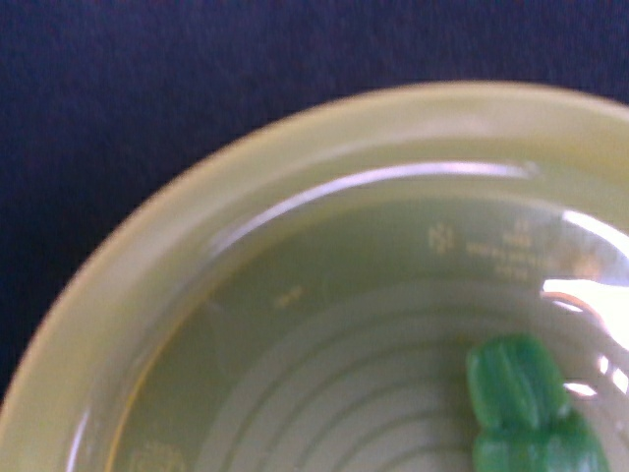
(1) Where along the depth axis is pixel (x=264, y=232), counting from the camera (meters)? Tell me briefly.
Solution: The range from the camera to pixel (x=264, y=232) is 0.127 meters.
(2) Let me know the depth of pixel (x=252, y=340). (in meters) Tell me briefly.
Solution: From where the picture was taken, pixel (x=252, y=340) is about 0.130 meters away.
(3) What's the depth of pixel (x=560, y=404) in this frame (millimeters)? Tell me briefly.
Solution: Pixel (x=560, y=404) lies at roughly 113 millimeters from the camera.
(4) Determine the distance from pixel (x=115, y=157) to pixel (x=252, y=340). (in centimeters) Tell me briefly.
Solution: A straight line from pixel (x=115, y=157) to pixel (x=252, y=340) would be 5.0 centimeters long.
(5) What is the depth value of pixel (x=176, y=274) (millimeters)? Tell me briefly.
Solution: The depth of pixel (x=176, y=274) is 124 millimeters.
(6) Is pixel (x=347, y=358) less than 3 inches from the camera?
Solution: no
